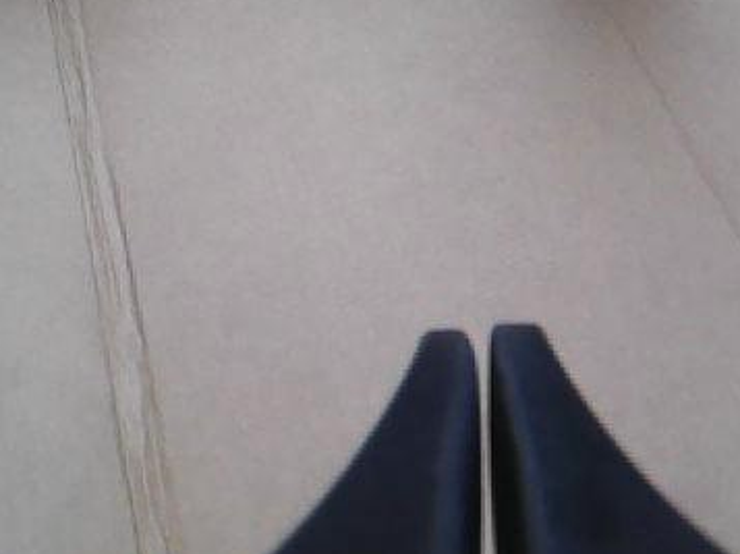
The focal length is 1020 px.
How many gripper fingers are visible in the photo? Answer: Two gripper fingers are visible.
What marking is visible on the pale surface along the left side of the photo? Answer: A band of thin, roughly parallel brownish lines runs along the left side of the surface.
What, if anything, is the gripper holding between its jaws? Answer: The gripper is not holding anything between its jaws.
What's the horizontal offset of the spot at (438, 102) from the tool tip in this view in cm? Roughly is fine. Use a full sentence. Answer: The lateral move that lines the hand up with the spot at (438, 102) is 1 cm to the left.
